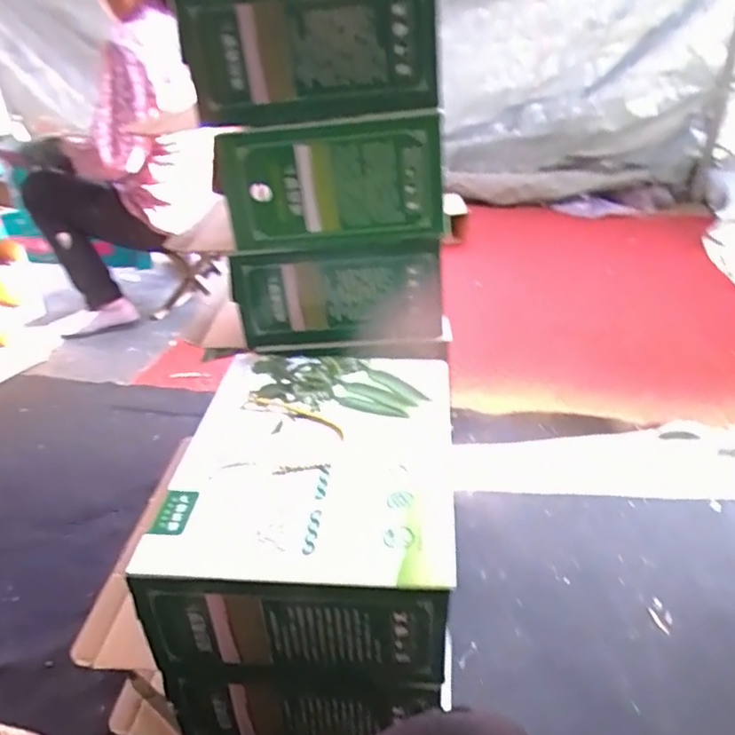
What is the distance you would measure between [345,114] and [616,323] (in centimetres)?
177.4

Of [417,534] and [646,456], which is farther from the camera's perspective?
[646,456]

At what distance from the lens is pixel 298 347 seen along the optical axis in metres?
0.839

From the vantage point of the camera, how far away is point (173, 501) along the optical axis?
1.904ft

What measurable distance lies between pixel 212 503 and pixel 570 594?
66.3 centimetres

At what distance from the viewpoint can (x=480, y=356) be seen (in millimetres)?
1661

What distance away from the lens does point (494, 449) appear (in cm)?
128.4

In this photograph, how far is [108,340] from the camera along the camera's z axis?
1787 mm

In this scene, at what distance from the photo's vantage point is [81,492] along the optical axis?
1.231 meters

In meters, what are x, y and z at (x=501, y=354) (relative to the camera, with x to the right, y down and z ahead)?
(0.395, -0.038, 1.788)

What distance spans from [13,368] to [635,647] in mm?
1656

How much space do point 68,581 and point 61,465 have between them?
326 mm

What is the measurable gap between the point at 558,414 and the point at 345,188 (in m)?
0.824

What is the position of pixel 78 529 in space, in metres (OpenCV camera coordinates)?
(-0.541, 0.304, 1.141)

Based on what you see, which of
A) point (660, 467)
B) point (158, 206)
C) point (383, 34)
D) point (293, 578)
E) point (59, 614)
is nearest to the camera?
point (293, 578)

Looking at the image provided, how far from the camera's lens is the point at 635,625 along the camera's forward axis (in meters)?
0.933

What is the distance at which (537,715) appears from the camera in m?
0.809

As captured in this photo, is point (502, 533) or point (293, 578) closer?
point (293, 578)

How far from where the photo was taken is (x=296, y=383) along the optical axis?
2.492 feet

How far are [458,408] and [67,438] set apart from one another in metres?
0.889

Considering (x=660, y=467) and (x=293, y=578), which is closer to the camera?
(x=293, y=578)

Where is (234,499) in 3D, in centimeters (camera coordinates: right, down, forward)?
(-12.6, 12.5, 57.9)

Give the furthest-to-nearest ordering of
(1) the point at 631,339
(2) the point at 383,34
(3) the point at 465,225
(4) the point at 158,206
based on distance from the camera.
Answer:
(3) the point at 465,225, (1) the point at 631,339, (4) the point at 158,206, (2) the point at 383,34
